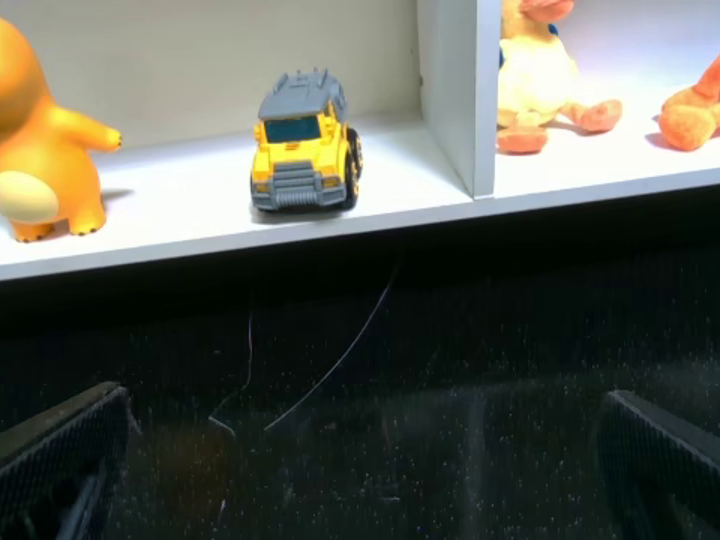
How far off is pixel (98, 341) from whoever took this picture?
372 mm
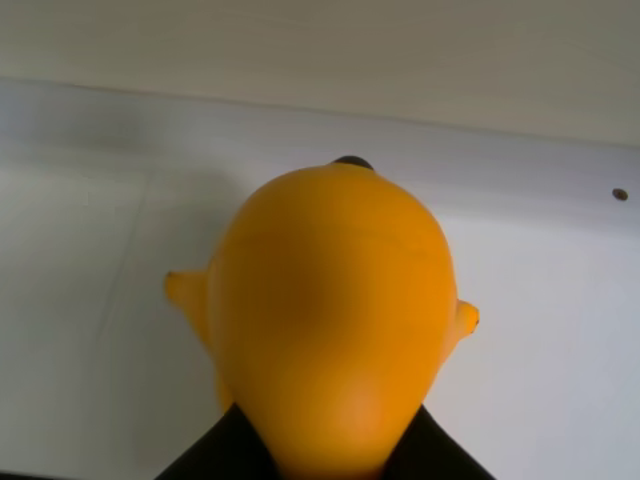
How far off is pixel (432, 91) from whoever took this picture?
233 mm
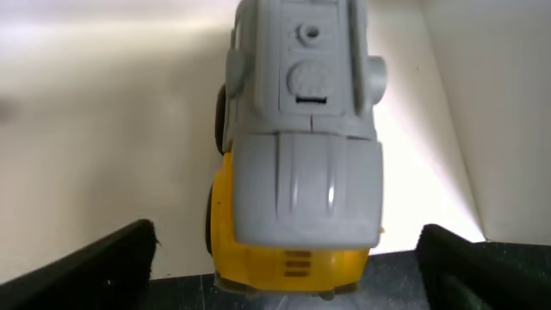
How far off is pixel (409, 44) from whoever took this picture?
162 mm
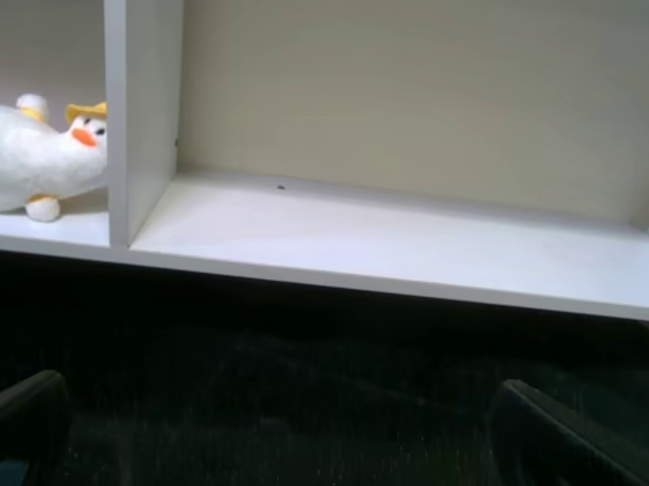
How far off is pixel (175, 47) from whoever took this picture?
367 mm
